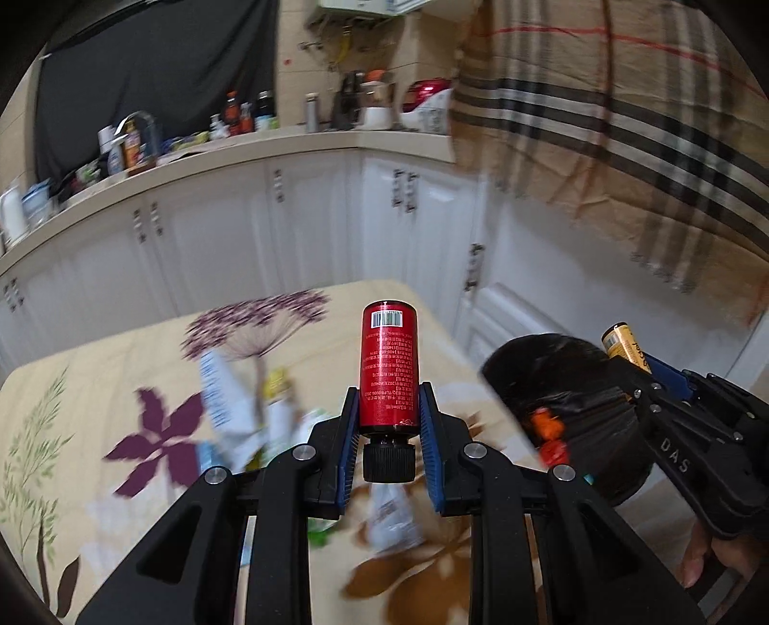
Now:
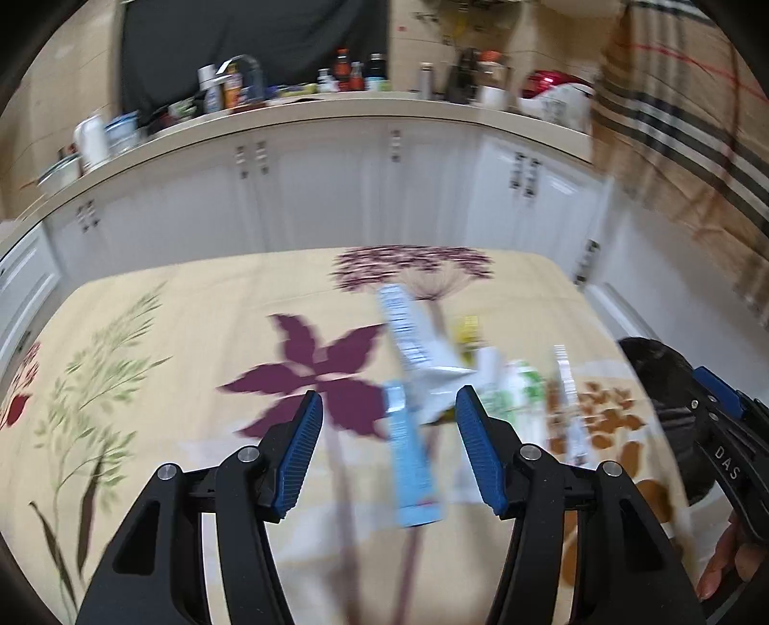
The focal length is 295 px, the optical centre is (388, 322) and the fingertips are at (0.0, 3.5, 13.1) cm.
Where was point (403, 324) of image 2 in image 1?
[211, 389]
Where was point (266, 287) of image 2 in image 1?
[136, 363]
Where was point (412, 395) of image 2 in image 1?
[223, 454]
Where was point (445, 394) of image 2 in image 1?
[245, 451]
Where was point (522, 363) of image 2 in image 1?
[319, 412]
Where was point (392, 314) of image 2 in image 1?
[205, 381]
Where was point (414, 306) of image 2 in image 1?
[224, 369]
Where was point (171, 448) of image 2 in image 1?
[79, 510]
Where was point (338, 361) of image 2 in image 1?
[178, 426]
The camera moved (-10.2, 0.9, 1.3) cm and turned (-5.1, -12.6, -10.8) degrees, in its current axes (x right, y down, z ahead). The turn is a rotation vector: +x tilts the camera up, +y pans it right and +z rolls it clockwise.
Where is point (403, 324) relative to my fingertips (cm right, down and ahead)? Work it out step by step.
Match in image 1: (211, 389)
Lens distortion: too large to triangulate
Depth by eye ~ 20.0 cm
Right of the camera = (x - centre x) * depth / focal length = (403 - 388) * 20.0 / 295 = 1.0 cm
Down from the camera = (y - centre y) * depth / focal length = (324 - 322) * 20.0 / 295 = 0.1 cm
From the fingertips = (right, down, depth) - fingertips = (1.0, 0.1, 20.0) - (0.0, 3.5, 13.1) = (1.0, -3.4, 6.9) cm
Is that point where the fingertips would close? no
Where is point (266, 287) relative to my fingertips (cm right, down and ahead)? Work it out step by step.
Match in image 1: (136, 363)
Lens distortion: too large to triangulate
Depth by eye ~ 27.2 cm
Right of the camera ~ -12.0 cm
Down from the camera ~ -3.4 cm
From the fingertips = (right, down, depth) - fingertips = (-12.0, -3.4, 27.2) - (0.0, 3.5, 13.1) = (-12.0, -6.9, 14.1) cm
Is that point where the fingertips would close? no
